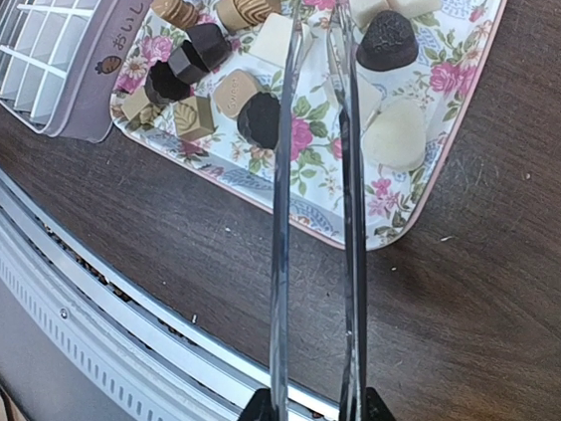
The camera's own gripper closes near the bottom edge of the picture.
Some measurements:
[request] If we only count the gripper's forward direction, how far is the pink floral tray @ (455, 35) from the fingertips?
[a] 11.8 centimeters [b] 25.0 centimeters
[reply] a
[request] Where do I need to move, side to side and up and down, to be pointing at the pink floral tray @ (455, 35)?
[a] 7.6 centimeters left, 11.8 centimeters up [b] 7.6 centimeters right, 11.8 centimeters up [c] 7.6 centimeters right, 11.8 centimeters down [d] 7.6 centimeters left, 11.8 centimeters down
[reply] b
